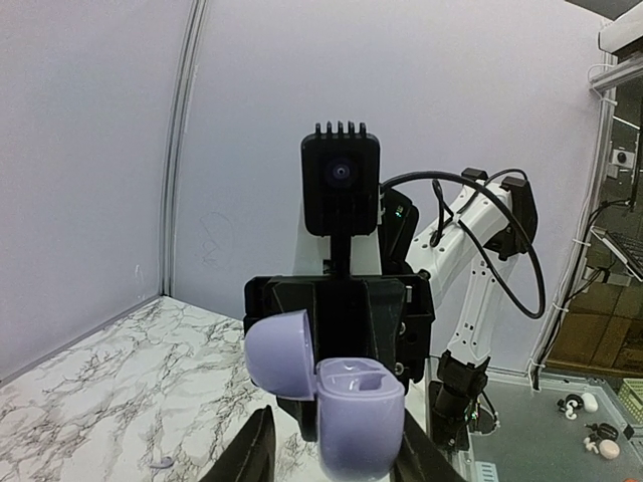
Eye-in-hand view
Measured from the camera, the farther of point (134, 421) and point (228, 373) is point (228, 373).
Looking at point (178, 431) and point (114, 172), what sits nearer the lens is point (178, 431).
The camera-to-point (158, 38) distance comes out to 0.64 m.
